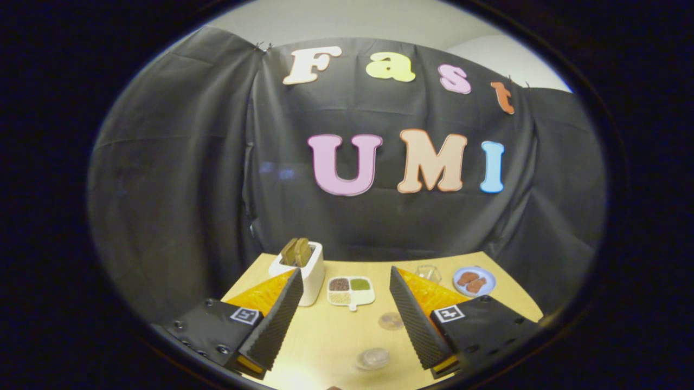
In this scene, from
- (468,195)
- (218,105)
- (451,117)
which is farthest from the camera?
(468,195)

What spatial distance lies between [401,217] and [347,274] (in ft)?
1.236

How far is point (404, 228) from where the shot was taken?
799mm

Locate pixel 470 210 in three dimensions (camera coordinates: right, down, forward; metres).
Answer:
(0.609, 0.049, 0.762)

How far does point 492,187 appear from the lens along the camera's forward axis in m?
0.727

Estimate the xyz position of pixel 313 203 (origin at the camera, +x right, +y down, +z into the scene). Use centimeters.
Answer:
(-17.1, 0.7, 79.0)

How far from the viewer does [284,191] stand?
782 millimetres

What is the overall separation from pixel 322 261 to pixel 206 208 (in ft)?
1.845

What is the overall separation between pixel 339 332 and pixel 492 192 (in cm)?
99.0

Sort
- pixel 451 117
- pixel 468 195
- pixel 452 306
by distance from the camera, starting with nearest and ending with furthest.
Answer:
1. pixel 452 306
2. pixel 451 117
3. pixel 468 195

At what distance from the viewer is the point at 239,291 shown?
42.7 cm

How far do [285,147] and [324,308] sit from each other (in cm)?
74.7

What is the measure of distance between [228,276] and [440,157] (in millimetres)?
1216

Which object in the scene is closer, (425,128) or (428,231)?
(425,128)

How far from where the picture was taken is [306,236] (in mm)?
830

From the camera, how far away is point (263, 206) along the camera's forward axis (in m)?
0.800

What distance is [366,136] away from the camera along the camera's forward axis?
0.708 m

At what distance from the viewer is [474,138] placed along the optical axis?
0.678 m

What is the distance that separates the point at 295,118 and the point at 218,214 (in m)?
0.613

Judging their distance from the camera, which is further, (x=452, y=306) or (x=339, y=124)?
(x=339, y=124)

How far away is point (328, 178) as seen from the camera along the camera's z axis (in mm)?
760

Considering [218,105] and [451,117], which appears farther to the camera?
[451,117]

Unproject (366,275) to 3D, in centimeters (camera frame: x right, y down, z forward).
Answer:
(5.8, 31.5, 60.7)
